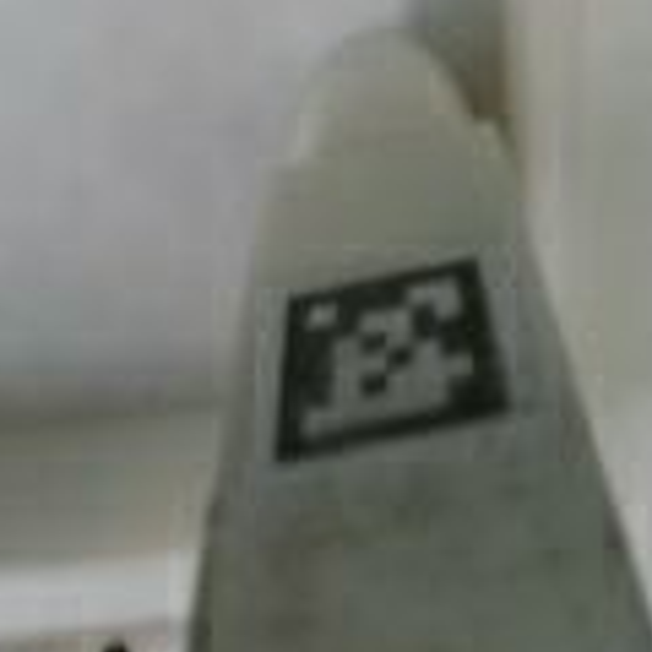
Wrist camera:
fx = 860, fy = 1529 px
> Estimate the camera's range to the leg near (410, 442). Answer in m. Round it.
0.07 meters.
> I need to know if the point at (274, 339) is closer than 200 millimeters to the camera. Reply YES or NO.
YES.
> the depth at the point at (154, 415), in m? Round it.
0.15 meters.
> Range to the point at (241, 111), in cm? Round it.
14 centimeters.
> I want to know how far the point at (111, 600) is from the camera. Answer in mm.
129 millimeters.
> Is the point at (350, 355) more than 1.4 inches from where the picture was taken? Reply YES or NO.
YES.
